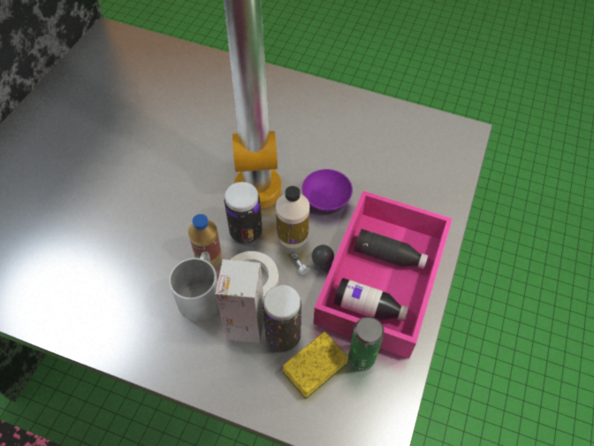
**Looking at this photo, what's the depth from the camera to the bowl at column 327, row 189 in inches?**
52.5 in

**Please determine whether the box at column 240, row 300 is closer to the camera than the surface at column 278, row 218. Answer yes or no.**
yes

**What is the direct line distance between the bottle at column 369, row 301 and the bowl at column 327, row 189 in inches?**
12.8 in

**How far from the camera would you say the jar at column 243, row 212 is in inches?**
45.7 in

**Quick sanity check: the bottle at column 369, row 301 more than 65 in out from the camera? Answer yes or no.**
no

